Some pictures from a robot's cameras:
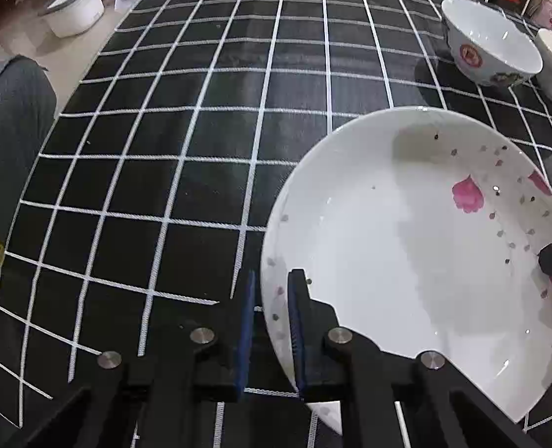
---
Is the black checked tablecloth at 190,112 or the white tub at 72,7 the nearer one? black checked tablecloth
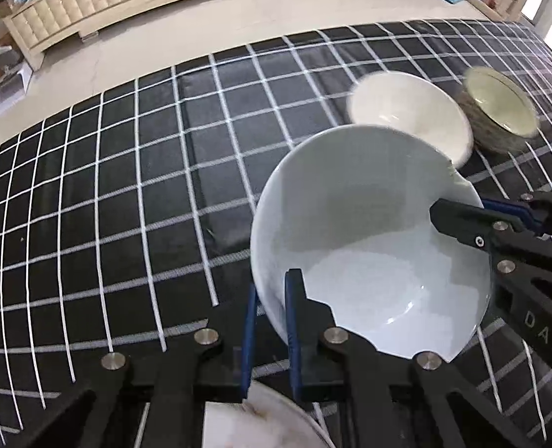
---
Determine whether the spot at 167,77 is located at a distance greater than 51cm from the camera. no
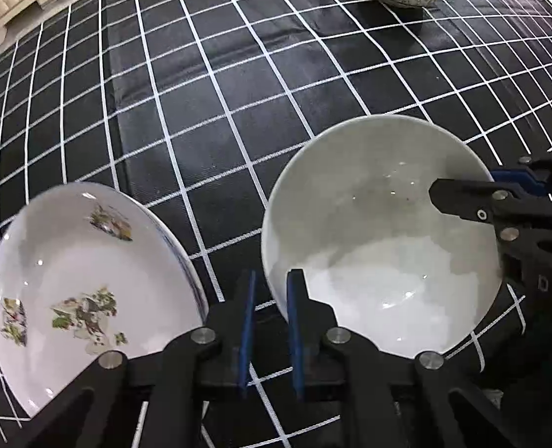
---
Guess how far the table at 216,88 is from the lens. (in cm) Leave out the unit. 22.9
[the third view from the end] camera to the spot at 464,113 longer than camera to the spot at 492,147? yes
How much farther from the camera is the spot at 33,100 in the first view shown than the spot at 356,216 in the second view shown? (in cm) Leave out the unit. 21.9
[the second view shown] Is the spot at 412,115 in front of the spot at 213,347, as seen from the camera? no
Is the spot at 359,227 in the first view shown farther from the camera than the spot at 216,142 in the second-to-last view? no
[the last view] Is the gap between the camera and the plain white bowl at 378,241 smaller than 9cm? no
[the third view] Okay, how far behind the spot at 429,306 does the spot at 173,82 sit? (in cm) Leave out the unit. 9.2
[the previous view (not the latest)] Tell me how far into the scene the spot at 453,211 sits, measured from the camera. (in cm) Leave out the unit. 13.3
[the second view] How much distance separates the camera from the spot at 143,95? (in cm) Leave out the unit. 32.1
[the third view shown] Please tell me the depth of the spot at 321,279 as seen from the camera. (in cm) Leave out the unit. 15.8
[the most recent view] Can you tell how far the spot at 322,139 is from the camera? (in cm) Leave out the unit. 12.4
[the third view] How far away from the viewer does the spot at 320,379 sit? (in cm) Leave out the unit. 6.9
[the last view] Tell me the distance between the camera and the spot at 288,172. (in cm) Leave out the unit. 12.1
